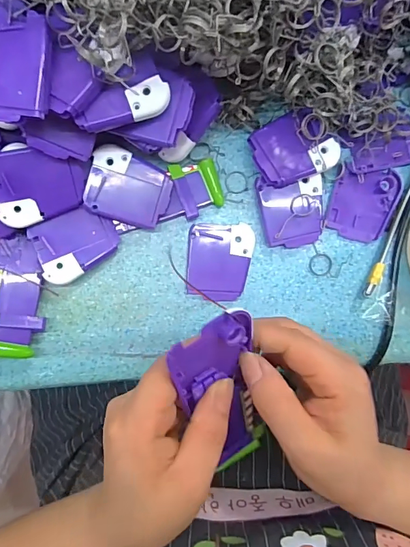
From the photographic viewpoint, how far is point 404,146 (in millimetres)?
329

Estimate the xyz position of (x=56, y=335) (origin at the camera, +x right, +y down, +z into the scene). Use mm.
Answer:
(-119, 49, 323)

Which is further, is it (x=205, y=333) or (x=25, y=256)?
(x=25, y=256)

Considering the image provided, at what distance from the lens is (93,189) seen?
30.0cm

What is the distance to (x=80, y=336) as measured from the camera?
0.324 meters

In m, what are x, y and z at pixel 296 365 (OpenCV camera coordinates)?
(0.052, 0.052, 0.229)

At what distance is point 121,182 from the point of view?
1.001 feet

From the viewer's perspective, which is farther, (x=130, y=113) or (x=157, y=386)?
(x=130, y=113)

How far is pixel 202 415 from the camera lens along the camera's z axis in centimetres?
21.9

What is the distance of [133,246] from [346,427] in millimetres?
201

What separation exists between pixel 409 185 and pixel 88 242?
0.260m

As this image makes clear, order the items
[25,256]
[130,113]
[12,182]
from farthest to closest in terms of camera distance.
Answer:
[25,256] → [12,182] → [130,113]

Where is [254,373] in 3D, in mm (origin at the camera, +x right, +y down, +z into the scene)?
(29, 58, 233)

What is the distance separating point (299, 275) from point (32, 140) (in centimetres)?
22.2

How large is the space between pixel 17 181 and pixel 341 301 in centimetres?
26.5

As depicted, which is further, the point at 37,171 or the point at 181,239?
the point at 181,239

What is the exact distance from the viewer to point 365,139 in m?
0.313

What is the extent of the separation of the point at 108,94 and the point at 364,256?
0.229 m

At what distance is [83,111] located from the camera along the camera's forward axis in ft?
0.834

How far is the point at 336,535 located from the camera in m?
0.251

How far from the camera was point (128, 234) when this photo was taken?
326 mm

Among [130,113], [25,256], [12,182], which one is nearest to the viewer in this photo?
[130,113]

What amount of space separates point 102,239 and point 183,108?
0.380 feet
